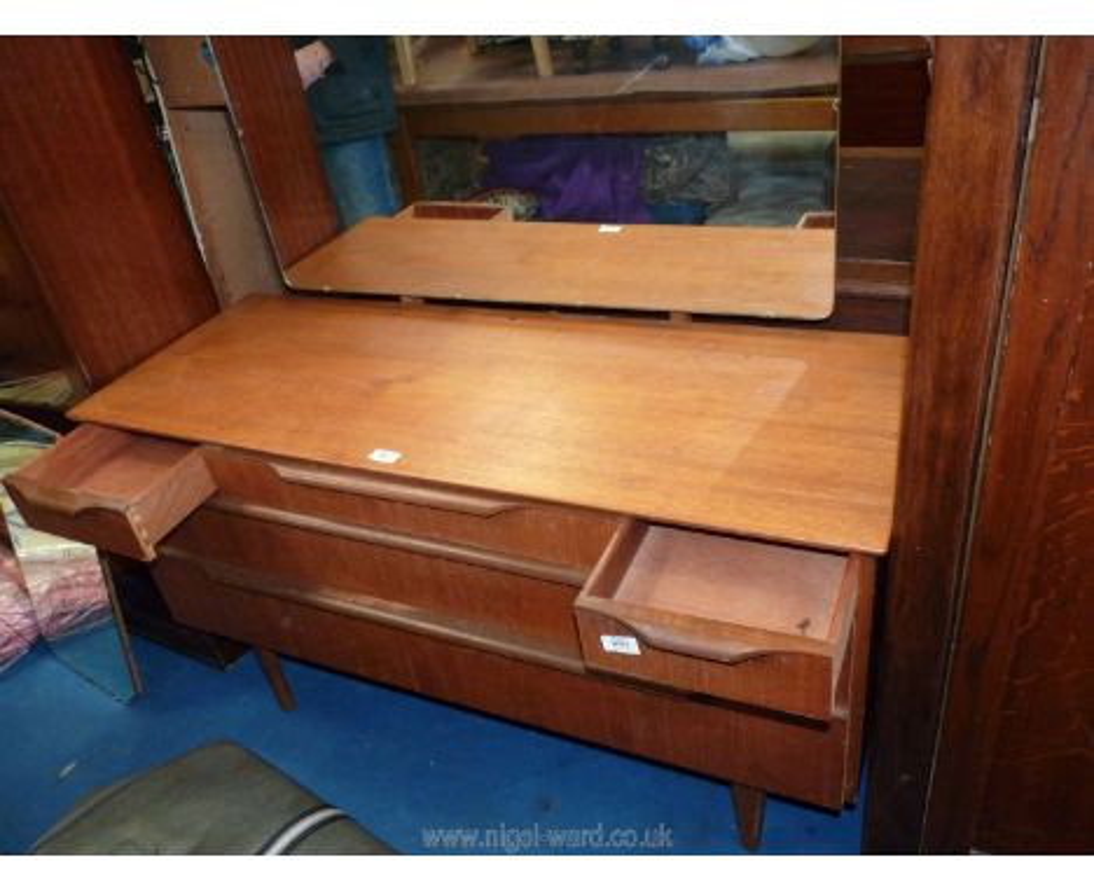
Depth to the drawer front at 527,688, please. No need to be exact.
About 81in from the camera.

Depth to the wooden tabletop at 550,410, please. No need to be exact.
About 78in from the camera.

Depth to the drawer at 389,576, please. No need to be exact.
About 81in from the camera.

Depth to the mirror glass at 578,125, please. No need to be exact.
About 87in from the camera.

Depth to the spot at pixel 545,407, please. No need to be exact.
About 78in from the camera.

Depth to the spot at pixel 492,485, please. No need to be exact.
About 72in from the camera.

